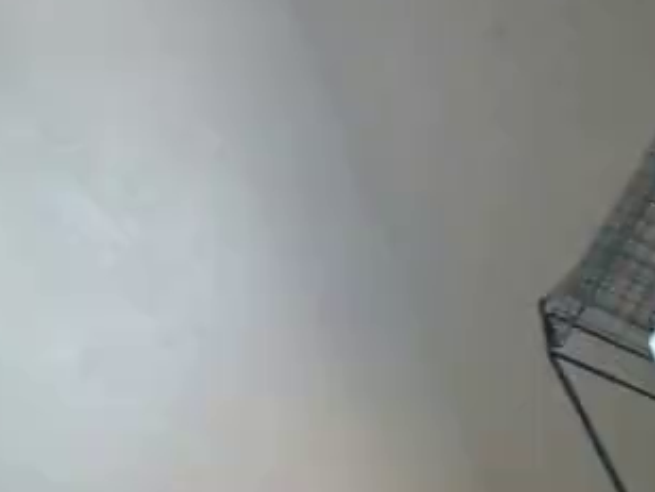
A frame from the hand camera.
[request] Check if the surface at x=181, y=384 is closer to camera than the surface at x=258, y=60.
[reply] no
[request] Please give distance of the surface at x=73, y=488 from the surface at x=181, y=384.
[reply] My estimate is 0.142 m.
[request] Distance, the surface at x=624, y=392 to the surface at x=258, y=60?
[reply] Straight line: 0.323 m.
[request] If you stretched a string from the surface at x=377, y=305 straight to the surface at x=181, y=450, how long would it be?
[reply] ~0.197 m
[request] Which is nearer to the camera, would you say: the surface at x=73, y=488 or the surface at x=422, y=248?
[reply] The surface at x=422, y=248 is the nearer one.
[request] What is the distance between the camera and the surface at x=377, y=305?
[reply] The depth is 0.548 m.
